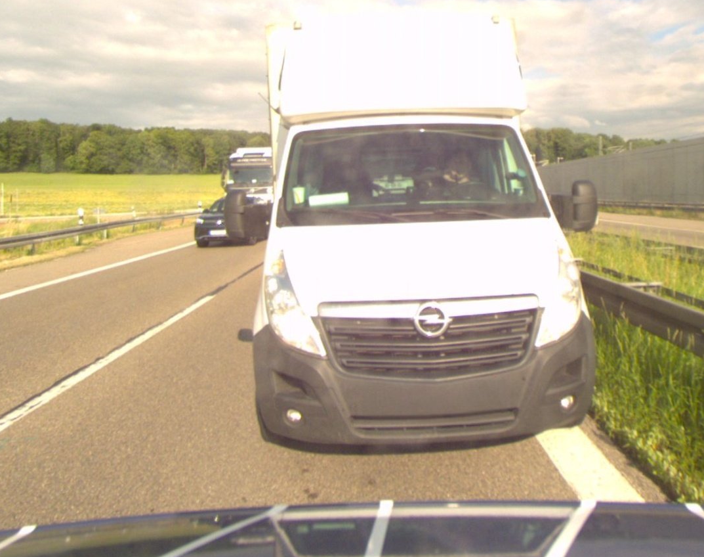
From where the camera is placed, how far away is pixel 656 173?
1984 inches

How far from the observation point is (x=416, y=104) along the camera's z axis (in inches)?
166

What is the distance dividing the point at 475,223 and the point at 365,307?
0.91m

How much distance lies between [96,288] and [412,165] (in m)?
9.11

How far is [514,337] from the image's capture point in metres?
3.07

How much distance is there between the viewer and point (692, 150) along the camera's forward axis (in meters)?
44.1

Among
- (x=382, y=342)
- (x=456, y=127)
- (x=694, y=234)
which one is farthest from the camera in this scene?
(x=694, y=234)

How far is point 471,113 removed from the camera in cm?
421

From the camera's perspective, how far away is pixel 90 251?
68.9 ft

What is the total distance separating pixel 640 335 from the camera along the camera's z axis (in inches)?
177

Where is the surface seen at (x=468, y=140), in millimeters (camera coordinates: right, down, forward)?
(880, -1028, 4319)

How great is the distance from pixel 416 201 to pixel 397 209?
482mm

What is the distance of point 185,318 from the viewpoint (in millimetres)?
8733

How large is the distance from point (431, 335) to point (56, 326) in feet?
23.5

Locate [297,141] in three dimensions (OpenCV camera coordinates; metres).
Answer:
(-0.39, -1.01, 4.34)

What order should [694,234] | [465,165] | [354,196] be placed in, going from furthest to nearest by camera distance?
[694,234] > [465,165] > [354,196]

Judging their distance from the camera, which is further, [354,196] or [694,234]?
[694,234]

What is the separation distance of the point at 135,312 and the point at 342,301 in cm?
699

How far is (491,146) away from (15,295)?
34.6 ft

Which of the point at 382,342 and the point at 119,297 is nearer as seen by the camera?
the point at 382,342

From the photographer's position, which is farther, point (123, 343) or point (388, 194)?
point (123, 343)

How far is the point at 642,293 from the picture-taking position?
5397 mm

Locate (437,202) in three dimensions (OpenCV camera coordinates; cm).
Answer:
(74, -64, 491)
